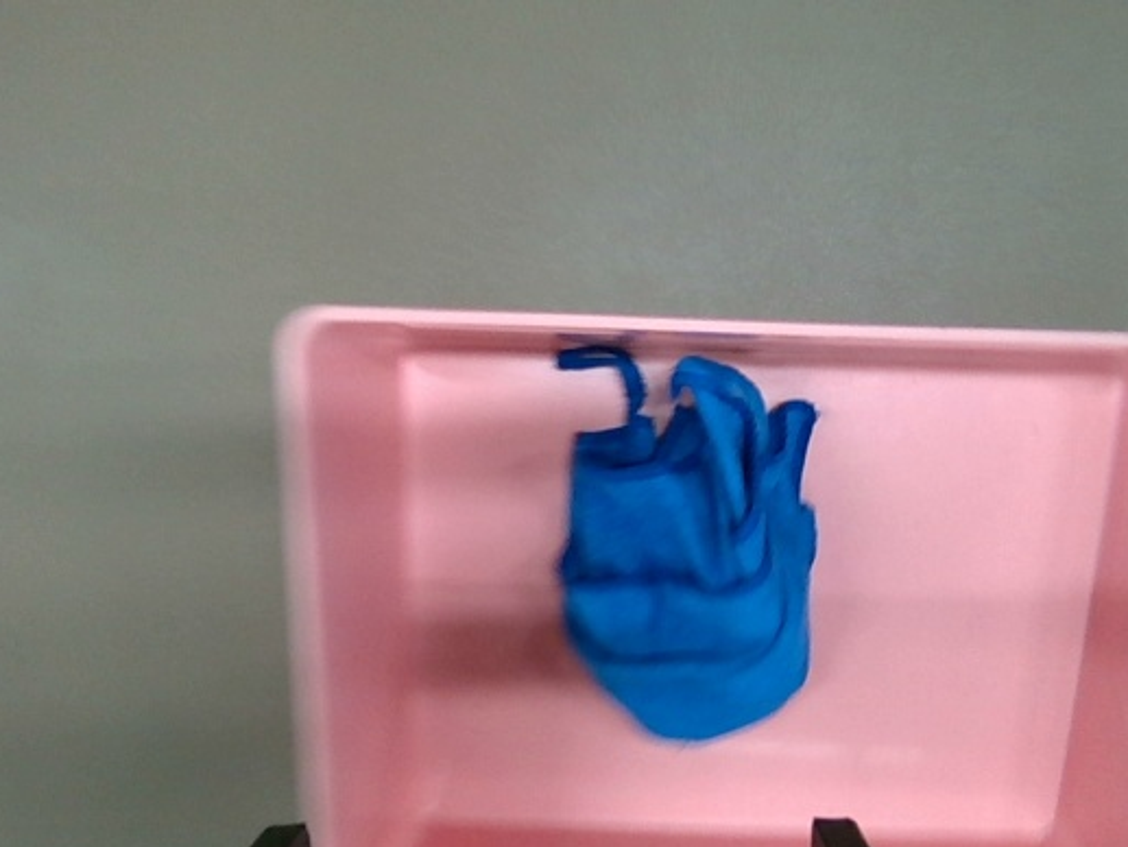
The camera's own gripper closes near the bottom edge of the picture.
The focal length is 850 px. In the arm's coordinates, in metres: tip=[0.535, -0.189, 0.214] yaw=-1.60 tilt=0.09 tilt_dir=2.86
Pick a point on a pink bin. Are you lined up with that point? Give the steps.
Pink bin: pixel (1061, 577)
Spot straight below the gripper: (597, 580)
Error right in the image ≈ 0.200 m
Error up in the image ≈ -0.006 m
Image right, in the arm's axes = (cos(yaw), sin(yaw)) = (cos(-1.60), sin(-1.60)) = (-0.029, -1.000)
Image up, in the arm's axes = (-sin(yaw), cos(yaw)) = (1.000, -0.029)
Move = error right * image right + error up * image up = 0.200 * (-0.029, -1.000) + (-0.006) * (1.000, -0.029) = (-0.012, -0.200) m
New position = tip + move = (0.535, -0.189) + (-0.012, -0.200) = (0.523, -0.389) m
Length of the move = sqrt((-0.012)^2 + (-0.200)^2) = 0.200 m
Lined up (within 0.02 m)? 0.200 >= 0.02, so no
